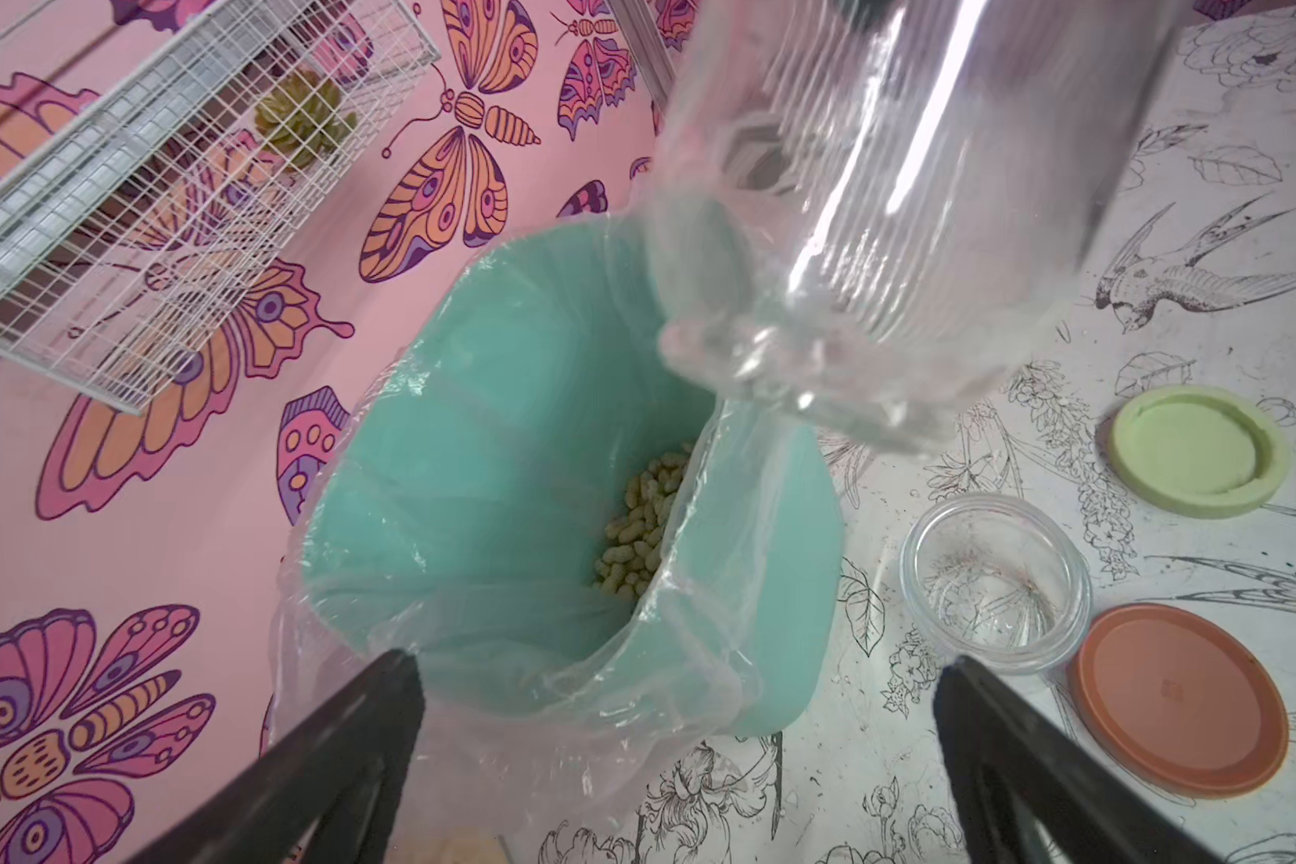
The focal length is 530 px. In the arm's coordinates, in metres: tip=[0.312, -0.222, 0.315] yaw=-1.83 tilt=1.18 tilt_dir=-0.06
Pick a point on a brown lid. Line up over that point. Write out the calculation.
Brown lid: at (1176, 696)
Where the gripper would land: (910, 782)
Gap right in the picture ≈ 0.140 m
Gap up in the picture ≈ 0.030 m
Picture right, in the arm's axes = (cos(yaw), sin(yaw)) = (cos(-1.83), sin(-1.83)) = (-0.256, -0.967)
Picture up, in the arm's axes = (-sin(yaw), cos(yaw)) = (0.967, -0.256)
Move = gap right × picture right + gap up × picture up = 0.140 × (-0.256, -0.967) + 0.030 × (0.967, -0.256) = (-0.007, -0.143) m
New position = tip + move = (0.312, -0.222) + (-0.007, -0.143) = (0.305, -0.365) m
Distance to move = √((-0.007)² + (-0.143)²) = 0.143 m
Lined up before the move (within 0.02 m)? 0.143 ≥ 0.02, so no
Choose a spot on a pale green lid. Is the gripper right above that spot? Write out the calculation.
Pale green lid: at (1202, 455)
Where the gripper would land: (910, 782)
Gap right in the picture ≈ 0.210 m
Gap up in the picture ≈ 0.148 m
Picture right, in the arm's axes = (cos(yaw), sin(yaw)) = (cos(-1.83), sin(-1.83)) = (-0.256, -0.967)
Picture up, in the arm's axes = (-sin(yaw), cos(yaw)) = (0.967, -0.256)
Move = gap right × picture right + gap up × picture up = 0.210 × (-0.256, -0.967) + 0.148 × (0.967, -0.256) = (0.089, -0.241) m
New position = tip + move = (0.312, -0.222) + (0.089, -0.241) = (0.401, -0.463) m
Distance to move = √(0.089² + (-0.241)²) = 0.257 m
Lined up (within 0.02 m)? 0.257 ≥ 0.02, so no
